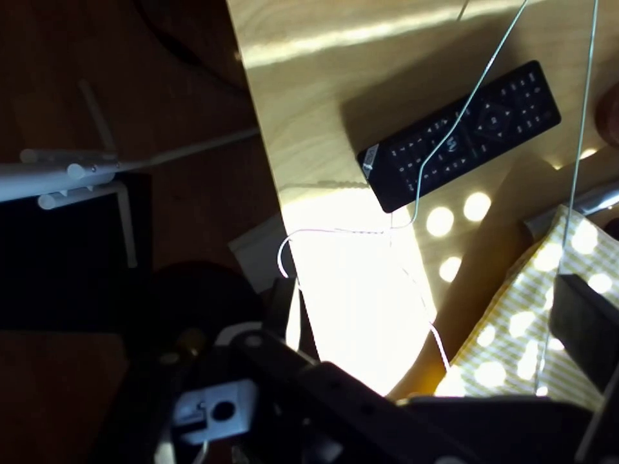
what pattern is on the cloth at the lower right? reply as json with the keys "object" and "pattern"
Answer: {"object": "cloth", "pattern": "checkered"}
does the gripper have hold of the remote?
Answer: no, it isn't touching it
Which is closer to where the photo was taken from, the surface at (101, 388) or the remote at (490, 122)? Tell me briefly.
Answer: Should be the remote at (490, 122).
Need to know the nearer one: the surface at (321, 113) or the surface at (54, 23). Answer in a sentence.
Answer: That would be the surface at (321, 113).
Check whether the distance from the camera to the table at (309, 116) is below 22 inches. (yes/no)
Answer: Yes
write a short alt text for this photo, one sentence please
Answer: a black remote and some thin cords lie on a sunlit wooden table, seen from above.
